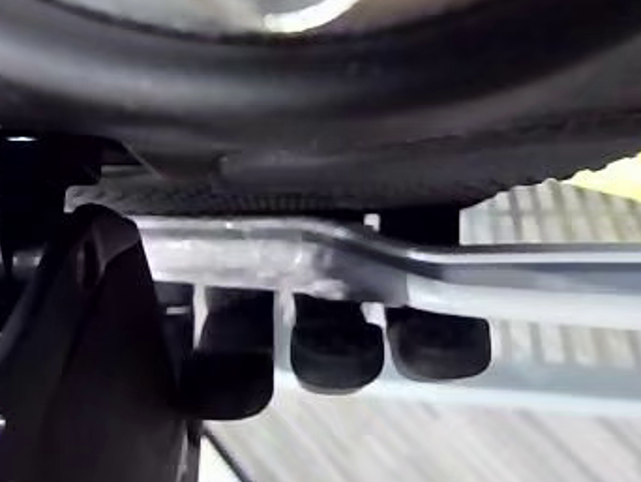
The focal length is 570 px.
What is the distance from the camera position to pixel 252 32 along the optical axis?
4.8 cm

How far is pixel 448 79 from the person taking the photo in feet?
0.170

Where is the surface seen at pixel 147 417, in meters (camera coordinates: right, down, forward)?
(-0.025, 0.026, 0.079)

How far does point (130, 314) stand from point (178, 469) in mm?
41

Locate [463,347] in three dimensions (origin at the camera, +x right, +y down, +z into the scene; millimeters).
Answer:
(29, 23, 123)

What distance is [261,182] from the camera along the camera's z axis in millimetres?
75

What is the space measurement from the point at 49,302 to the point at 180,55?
0.089 feet

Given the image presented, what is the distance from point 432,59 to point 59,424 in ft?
0.162

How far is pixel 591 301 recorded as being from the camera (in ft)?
0.379

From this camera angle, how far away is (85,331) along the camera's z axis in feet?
0.198

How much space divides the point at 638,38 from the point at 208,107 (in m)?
0.036

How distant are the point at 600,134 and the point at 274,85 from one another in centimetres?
3.7

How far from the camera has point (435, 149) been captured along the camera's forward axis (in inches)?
2.66

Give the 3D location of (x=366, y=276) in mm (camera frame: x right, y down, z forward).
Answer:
(8, 7, 111)

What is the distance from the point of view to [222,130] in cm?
5.3

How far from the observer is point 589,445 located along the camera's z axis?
40.87 inches

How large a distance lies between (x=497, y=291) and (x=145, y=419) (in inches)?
2.75

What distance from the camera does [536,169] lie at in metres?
0.073
